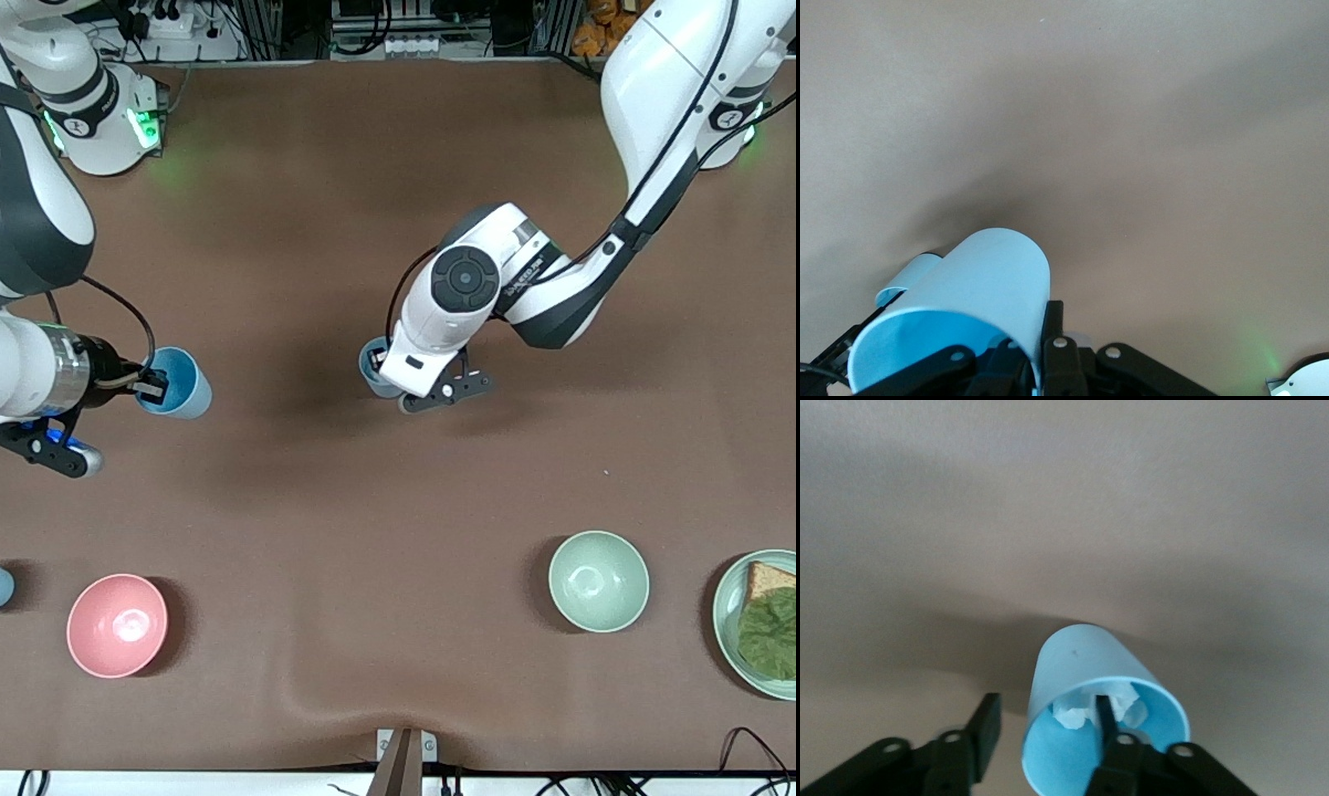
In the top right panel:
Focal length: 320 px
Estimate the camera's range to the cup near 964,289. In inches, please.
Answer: 4.6
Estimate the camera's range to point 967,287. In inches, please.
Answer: 4.6
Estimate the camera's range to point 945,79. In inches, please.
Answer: 13.7
